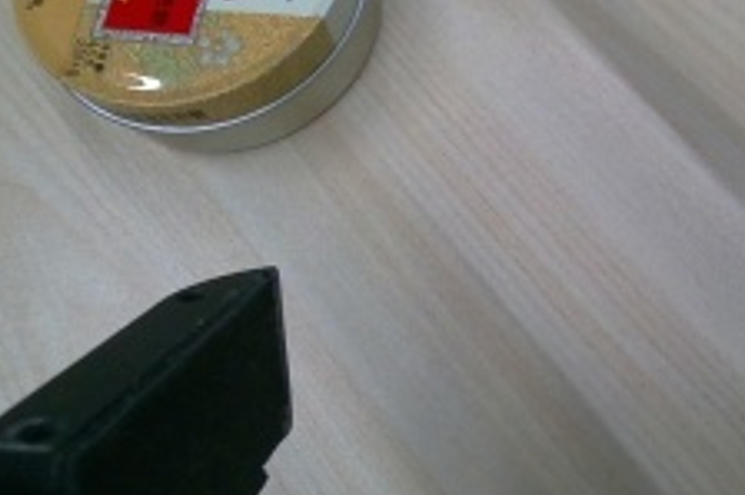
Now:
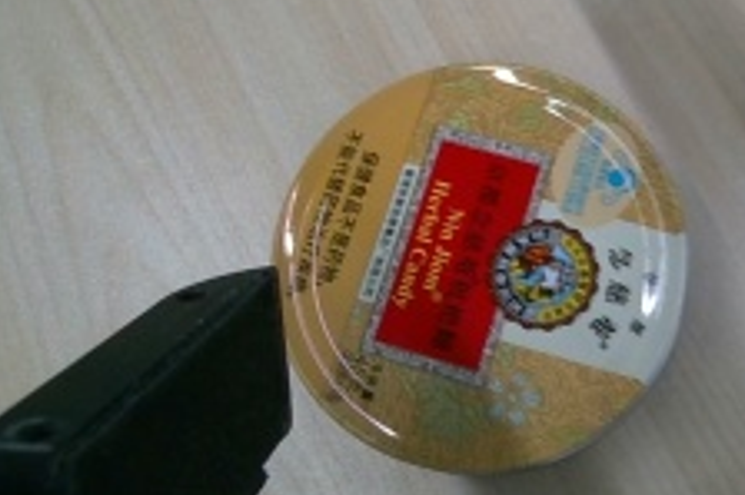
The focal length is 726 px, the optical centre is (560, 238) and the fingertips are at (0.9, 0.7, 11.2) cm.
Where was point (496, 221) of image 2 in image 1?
out of view
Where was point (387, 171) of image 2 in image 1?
out of view
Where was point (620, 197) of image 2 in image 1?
out of view
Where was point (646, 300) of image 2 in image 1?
out of view
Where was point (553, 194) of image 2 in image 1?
out of view
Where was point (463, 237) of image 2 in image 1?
out of view
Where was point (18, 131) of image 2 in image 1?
out of view
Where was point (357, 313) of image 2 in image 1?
[87, 12]
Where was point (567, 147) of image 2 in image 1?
out of view
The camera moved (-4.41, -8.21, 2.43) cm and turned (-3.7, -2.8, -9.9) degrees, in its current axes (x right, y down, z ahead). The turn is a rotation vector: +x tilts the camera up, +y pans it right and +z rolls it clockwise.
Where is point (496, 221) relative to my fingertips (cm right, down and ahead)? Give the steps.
Match in image 1: out of view, so can't triangulate
Estimated depth ≈ 12.2 cm
Right of the camera = (x - centre x) × depth / focal length = (496 - 560) × 12.2 / 726 = -1.1 cm
Down from the camera = (y - centre y) × depth / focal length = (221 - 238) × 12.2 / 726 = -0.3 cm
From the fingertips = (right, down, depth) - fingertips = (-1.1, -0.3, 12.2) - (0.9, 0.7, 11.2) = (-2.0, -1.0, 1.0) cm
If I closed now, would that point be between the fingertips? maybe
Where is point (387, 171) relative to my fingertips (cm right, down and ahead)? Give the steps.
Match in image 1: out of view, so can't triangulate
Estimated depth ≈ 12.5 cm
Right of the camera = (x - centre x) × depth / focal length = (387 - 560) × 12.5 / 726 = -3.0 cm
Down from the camera = (y - centre y) × depth / focal length = (171 - 238) × 12.5 / 726 = -1.2 cm
From the fingertips = (right, down, depth) - fingertips = (-3.0, -1.2, 12.5) - (0.9, 0.7, 11.2) = (-3.9, -1.9, 1.3) cm
If I closed now, would that point be between the fingertips? no
